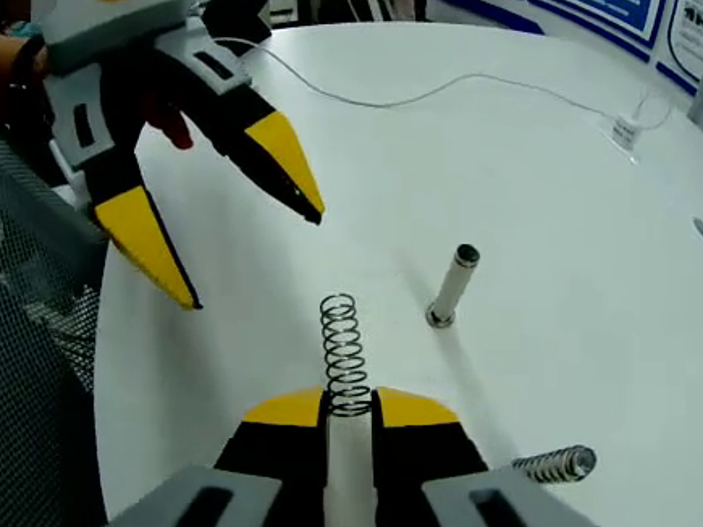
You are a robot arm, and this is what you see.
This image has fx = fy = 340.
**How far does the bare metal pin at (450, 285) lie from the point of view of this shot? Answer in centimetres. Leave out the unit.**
16.0

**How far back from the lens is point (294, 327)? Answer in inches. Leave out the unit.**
7.4

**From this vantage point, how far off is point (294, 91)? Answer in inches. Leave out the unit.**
14.4

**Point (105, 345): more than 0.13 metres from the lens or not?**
Yes.

